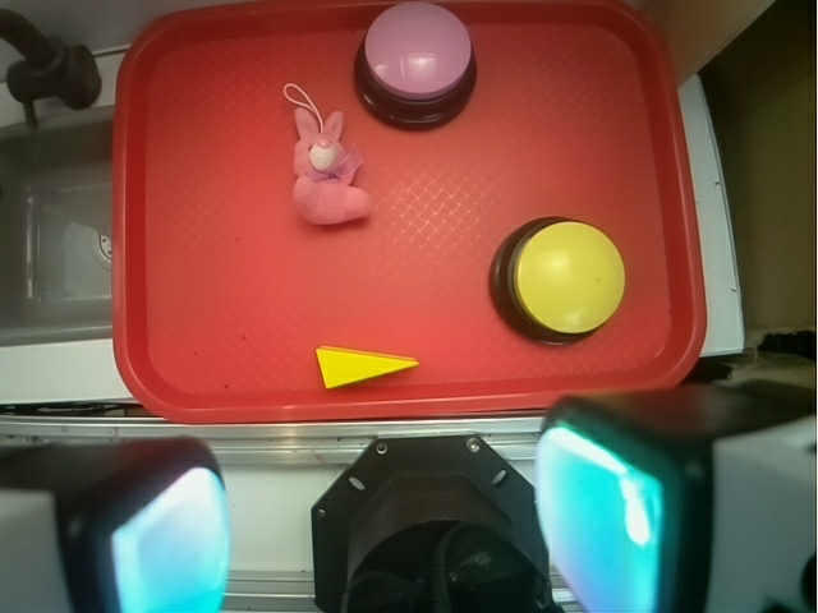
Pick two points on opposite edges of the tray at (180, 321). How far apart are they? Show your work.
Physical size ≈ 42.4 cm
Edge pixels: (113, 217), (691, 194)
Size in pixels = √((691 - 113)² + (217 - 194)²) = 578 px
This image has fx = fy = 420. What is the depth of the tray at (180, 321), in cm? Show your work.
Depth = focal length · physical size / size in pixels = 420 · 42.4 / 578 = 30.8 cm
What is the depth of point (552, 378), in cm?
30.0
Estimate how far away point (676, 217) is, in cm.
30.4
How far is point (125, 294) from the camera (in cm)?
28.7
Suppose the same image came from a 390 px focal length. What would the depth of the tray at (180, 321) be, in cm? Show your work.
Depth = focal length · physical size / size in pixels = 390 · 42.4 / 578 = 28.6 cm
